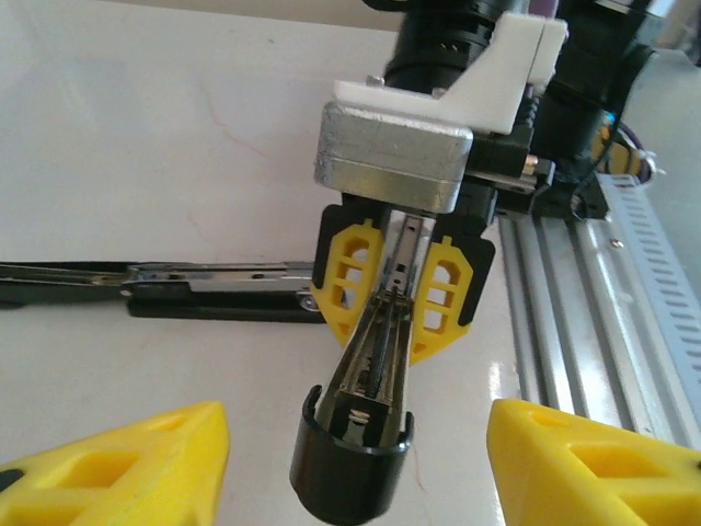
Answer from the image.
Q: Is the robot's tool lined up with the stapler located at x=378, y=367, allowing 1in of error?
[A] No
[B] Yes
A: [B] Yes
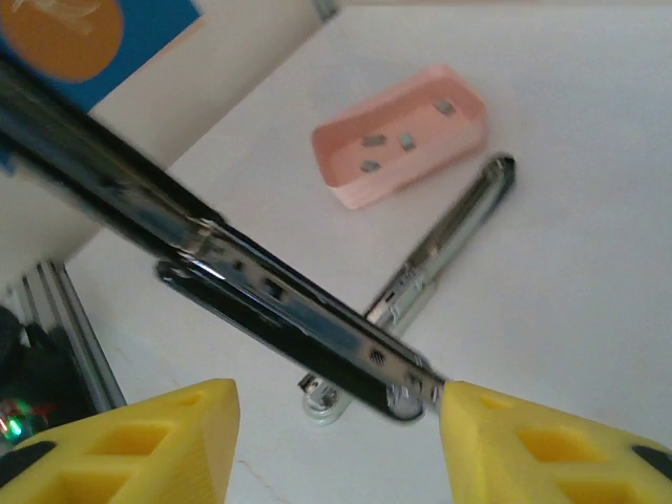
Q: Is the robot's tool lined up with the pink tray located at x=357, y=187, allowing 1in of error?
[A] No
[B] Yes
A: [A] No
